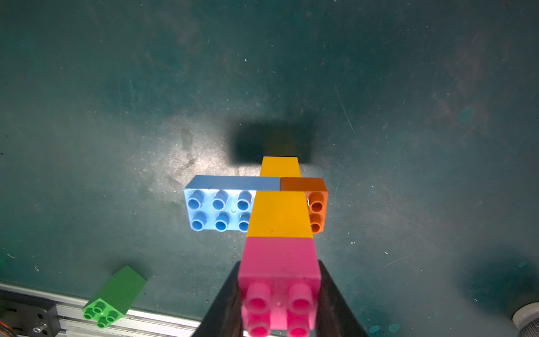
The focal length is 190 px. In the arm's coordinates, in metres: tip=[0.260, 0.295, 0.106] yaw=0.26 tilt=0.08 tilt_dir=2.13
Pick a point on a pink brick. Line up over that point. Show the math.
Pink brick: at (279, 269)
Spot straight below the gripper: (274, 273)
Offset right in the picture ~ 0.002 m
Offset up in the picture ~ 0.022 m
Picture right, in the arm's axes = (cos(yaw), sin(yaw)) = (cos(0.26), sin(0.26)) = (0.966, 0.257)
Picture up, in the arm's axes = (-sin(yaw), cos(yaw)) = (-0.257, 0.966)
Move = offset right * picture right + offset up * picture up = 0.002 * (0.966, 0.257) + 0.022 * (-0.257, 0.966) = (-0.004, 0.022) m
Target = tip + move = (0.260, 0.295) + (-0.004, 0.022) = (0.256, 0.317) m
Length of the move = sqrt((-0.004)**2 + 0.022**2) = 0.022 m
Lined up before the move (within 0.02 m)? 0.022 >= 0.02, so no
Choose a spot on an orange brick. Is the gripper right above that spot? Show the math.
Orange brick: at (309, 185)
Spot straight below the gripper: (274, 273)
Offset right in the picture ~ 0.021 m
Offset up in the picture ~ 0.026 m
Picture right, in the arm's axes = (cos(yaw), sin(yaw)) = (cos(0.26), sin(0.26)) = (0.966, 0.257)
Picture up, in the arm's axes = (-sin(yaw), cos(yaw)) = (-0.257, 0.966)
Move = offset right * picture right + offset up * picture up = 0.021 * (0.966, 0.257) + 0.026 * (-0.257, 0.966) = (0.014, 0.031) m
Target = tip + move = (0.260, 0.295) + (0.014, 0.031) = (0.274, 0.326) m
Length of the move = sqrt(0.014**2 + 0.031**2) = 0.034 m
Lined up (within 0.02 m)? 0.034 >= 0.02, so no
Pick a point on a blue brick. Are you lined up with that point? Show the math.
Blue brick: at (219, 198)
Spot straight below the gripper: (274, 273)
Offset right in the picture ~ -0.035 m
Offset up in the picture ~ 0.021 m
Picture right, in the arm's axes = (cos(yaw), sin(yaw)) = (cos(0.26), sin(0.26)) = (0.966, 0.257)
Picture up, in the arm's axes = (-sin(yaw), cos(yaw)) = (-0.257, 0.966)
Move = offset right * picture right + offset up * picture up = -0.035 * (0.966, 0.257) + 0.021 * (-0.257, 0.966) = (-0.039, 0.011) m
Target = tip + move = (0.260, 0.295) + (-0.039, 0.011) = (0.221, 0.306) m
Length of the move = sqrt((-0.039)**2 + 0.011**2) = 0.041 m
Lined up (within 0.02 m)? 0.041 >= 0.02, so no
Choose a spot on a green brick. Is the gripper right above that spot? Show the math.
Green brick: at (107, 307)
Spot straight below the gripper: (274, 273)
Offset right in the picture ~ -0.178 m
Offset up in the picture ~ -0.121 m
Picture right, in the arm's axes = (cos(yaw), sin(yaw)) = (cos(0.26), sin(0.26)) = (0.966, 0.257)
Picture up, in the arm's axes = (-sin(yaw), cos(yaw)) = (-0.257, 0.966)
Move = offset right * picture right + offset up * picture up = -0.178 * (0.966, 0.257) + (-0.121) * (-0.257, 0.966) = (-0.141, -0.163) m
Target = tip + move = (0.260, 0.295) + (-0.141, -0.163) = (0.119, 0.132) m
Length of the move = sqrt((-0.141)**2 + (-0.163)**2) = 0.216 m
Lined up (within 0.02 m)? 0.216 >= 0.02, so no
